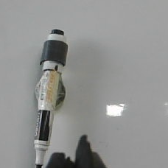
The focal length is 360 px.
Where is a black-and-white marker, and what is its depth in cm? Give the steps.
Position in the image: (47, 101)
Edge pixels: (48, 145), (53, 29)
Span in the image = √((53 − 48)² + (145 − 29)²) = 116 px
Real span ≈ 11.3 cm
Distance = focal length × real span / span in the image = 360 × 11.3 / 116 = 35.1 cm
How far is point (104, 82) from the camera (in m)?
0.372
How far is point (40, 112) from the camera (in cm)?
34.0
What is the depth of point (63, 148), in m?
0.362
